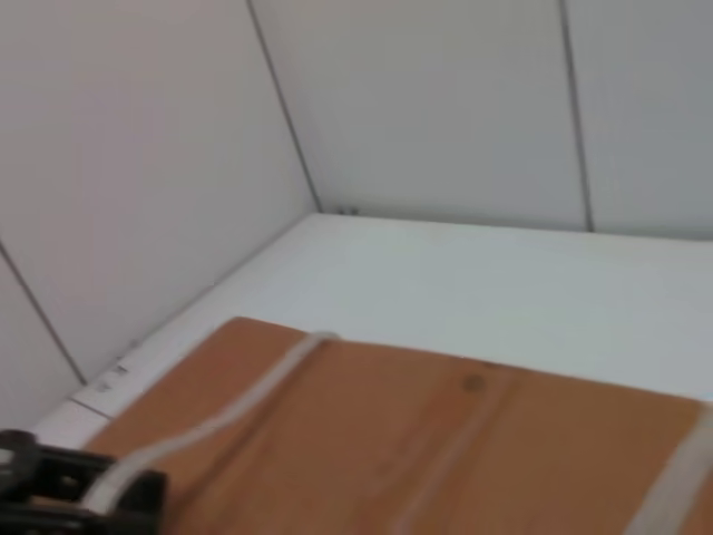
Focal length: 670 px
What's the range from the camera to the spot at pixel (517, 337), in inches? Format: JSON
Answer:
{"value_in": 23.9}
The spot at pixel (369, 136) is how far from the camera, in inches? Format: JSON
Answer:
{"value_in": 34.5}
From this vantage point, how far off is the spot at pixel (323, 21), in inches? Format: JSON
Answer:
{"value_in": 32.4}
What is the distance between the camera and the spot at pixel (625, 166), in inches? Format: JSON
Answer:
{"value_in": 25.7}
